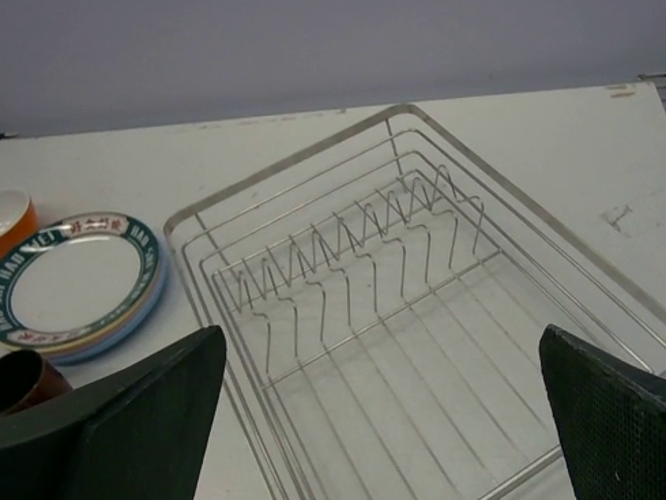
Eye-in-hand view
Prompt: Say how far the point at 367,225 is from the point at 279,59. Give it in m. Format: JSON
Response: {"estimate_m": 0.328}

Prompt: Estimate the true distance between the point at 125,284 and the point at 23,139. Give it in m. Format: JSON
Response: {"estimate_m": 0.516}

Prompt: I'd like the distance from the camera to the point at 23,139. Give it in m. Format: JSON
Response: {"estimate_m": 0.990}

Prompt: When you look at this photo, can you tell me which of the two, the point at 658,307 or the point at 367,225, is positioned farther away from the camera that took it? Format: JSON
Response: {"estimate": "point at 367,225"}

